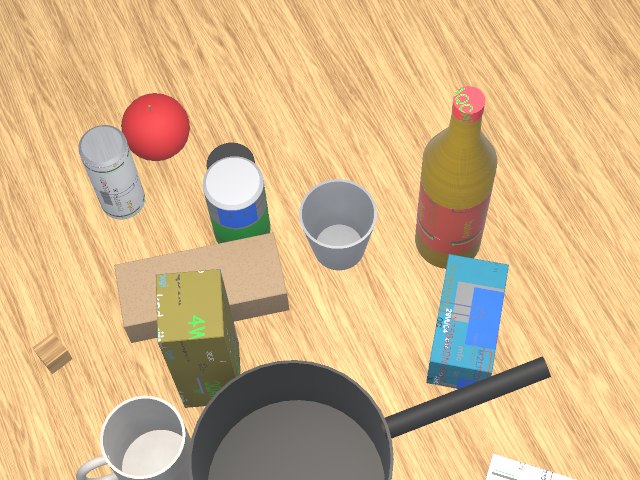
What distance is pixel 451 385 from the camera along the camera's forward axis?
1.321 metres

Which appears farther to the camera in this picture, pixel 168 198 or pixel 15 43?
pixel 15 43

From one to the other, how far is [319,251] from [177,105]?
25.1cm

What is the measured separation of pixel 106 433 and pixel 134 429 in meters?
0.074

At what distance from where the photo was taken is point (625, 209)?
1.416 m

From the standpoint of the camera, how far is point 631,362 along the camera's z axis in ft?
4.380

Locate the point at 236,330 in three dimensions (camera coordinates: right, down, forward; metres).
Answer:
(-0.094, 0.102, 1.365)

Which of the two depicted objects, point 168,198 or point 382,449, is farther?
point 168,198

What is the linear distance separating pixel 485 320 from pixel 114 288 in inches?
16.71

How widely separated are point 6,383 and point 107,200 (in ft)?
0.762

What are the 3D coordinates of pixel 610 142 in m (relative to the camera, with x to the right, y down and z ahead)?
(0.348, -0.117, 1.455)

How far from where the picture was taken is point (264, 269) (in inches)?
52.78

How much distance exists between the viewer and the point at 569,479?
126.1 cm

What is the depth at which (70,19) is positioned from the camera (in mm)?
1555

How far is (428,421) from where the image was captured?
1193 mm

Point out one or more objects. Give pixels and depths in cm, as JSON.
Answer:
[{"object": "can", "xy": [112, 171], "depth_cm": 132.3}]

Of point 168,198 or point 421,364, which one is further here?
point 168,198

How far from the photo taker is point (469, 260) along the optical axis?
1.316m
